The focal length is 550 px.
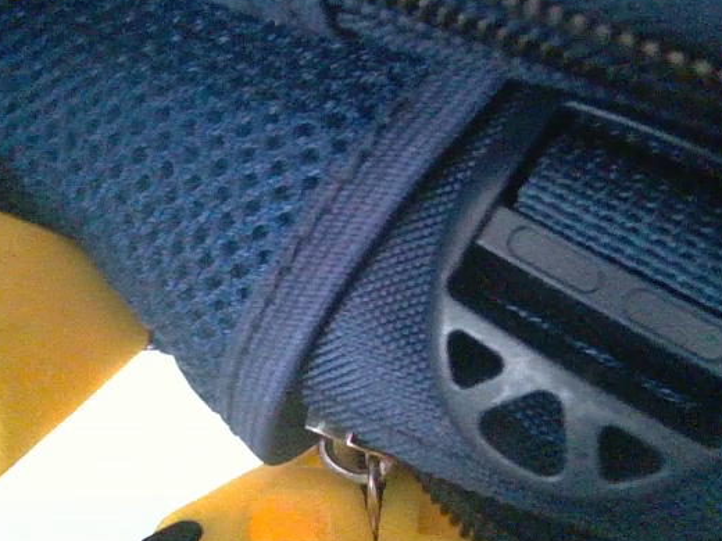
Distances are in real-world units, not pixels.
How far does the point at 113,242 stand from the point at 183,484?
0.070 meters

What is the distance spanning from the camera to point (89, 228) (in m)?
0.065

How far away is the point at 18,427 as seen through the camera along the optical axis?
62mm

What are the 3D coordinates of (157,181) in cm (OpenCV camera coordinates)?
(-2.3, -1.0, 6.1)

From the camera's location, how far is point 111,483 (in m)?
0.118

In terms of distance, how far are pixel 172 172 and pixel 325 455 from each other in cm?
4.3

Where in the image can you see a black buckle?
(600,341)

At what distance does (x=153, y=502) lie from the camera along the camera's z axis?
115 millimetres

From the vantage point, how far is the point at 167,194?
61 millimetres

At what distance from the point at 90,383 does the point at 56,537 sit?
0.226 ft

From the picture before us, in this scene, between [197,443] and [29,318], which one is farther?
[197,443]

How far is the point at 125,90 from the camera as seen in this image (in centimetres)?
6.2

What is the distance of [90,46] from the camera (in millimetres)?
64

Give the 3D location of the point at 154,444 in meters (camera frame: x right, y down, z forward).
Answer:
(-0.044, 0.037, 0.117)

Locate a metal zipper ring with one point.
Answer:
[353, 457]

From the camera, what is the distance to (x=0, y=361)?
61mm

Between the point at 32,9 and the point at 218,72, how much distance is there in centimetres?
2.7

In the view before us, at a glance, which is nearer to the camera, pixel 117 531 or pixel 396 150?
pixel 396 150

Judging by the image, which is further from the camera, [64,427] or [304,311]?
[64,427]
